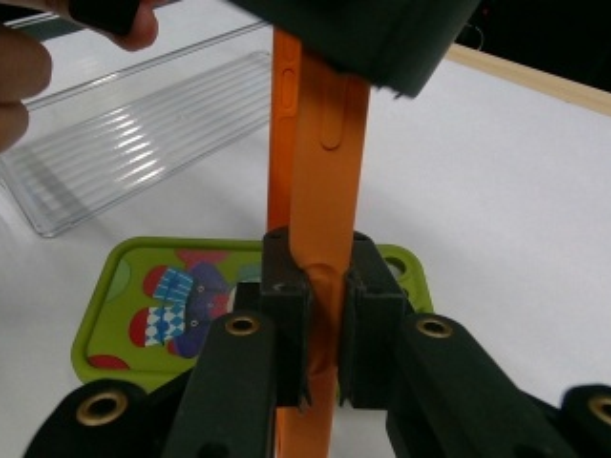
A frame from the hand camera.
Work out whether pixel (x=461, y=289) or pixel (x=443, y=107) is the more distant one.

Pixel (x=443, y=107).

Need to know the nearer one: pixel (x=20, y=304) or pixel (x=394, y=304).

Pixel (x=394, y=304).

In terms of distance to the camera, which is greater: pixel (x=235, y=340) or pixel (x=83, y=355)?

Pixel (x=83, y=355).

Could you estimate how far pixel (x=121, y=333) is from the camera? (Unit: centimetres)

16.9 cm.

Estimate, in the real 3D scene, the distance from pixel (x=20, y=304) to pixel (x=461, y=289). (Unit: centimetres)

21.5 cm.

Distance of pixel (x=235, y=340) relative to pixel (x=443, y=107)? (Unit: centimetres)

31.7 cm.

